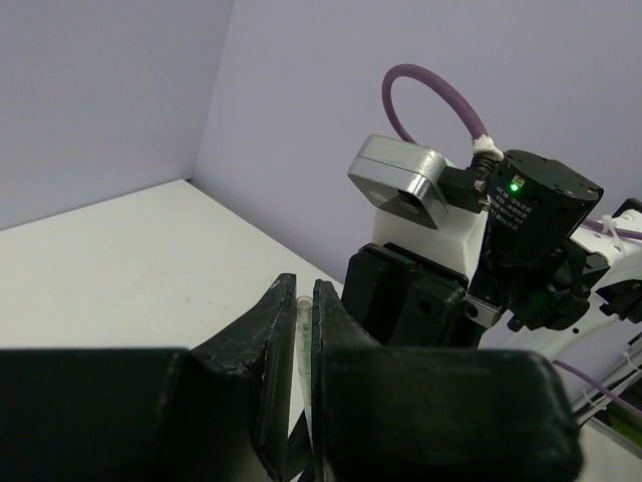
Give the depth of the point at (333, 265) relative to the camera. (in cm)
It's about 91.8 cm away.
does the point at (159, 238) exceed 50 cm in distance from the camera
yes
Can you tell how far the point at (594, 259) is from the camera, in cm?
Roughly 29.9 cm from the viewpoint.
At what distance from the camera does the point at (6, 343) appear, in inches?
It's roughly 19.5 in from the lens.
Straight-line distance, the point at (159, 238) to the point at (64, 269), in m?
About 0.181 m, straight-line.
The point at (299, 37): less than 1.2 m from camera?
yes
